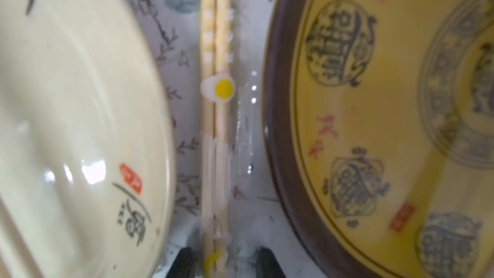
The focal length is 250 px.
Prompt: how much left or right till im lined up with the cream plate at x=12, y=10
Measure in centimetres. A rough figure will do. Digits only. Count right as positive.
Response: -6

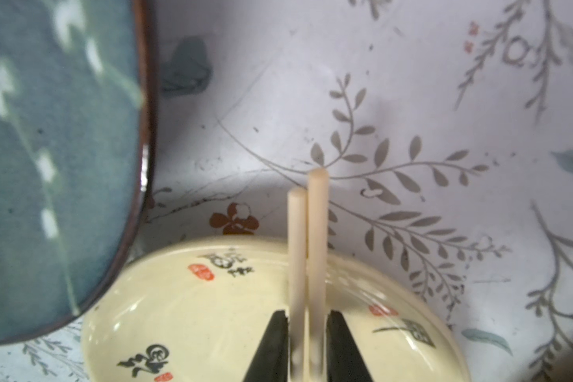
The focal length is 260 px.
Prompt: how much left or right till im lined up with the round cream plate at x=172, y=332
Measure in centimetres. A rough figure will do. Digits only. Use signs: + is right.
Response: -6

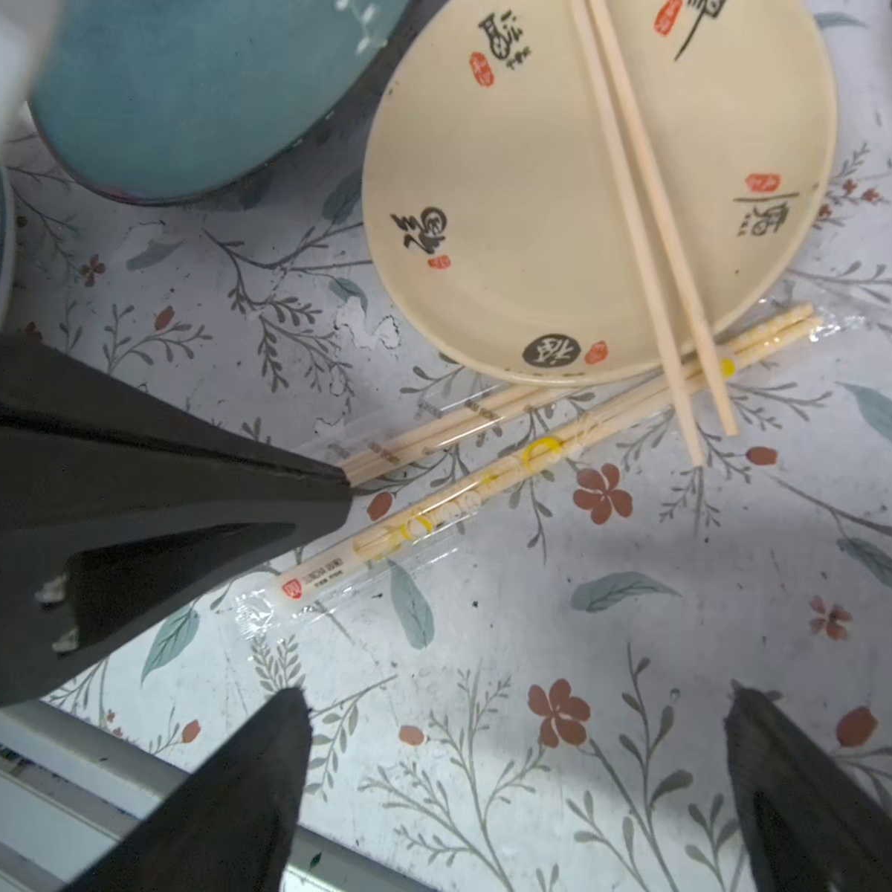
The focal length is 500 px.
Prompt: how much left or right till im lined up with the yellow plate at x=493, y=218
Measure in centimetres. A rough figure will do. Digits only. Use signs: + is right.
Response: -1

